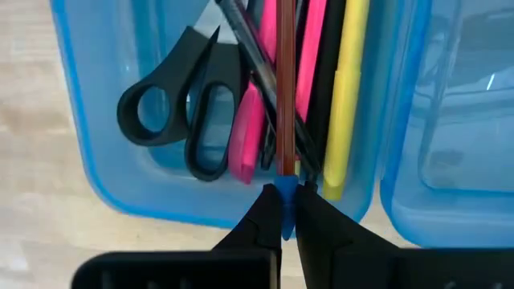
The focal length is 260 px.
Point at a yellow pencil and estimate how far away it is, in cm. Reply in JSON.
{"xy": [345, 104], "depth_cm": 12.1}
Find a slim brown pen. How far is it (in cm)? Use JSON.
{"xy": [286, 88], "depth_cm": 10.0}
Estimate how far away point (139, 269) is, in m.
0.04
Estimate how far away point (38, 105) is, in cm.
18.2
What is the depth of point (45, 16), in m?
0.16
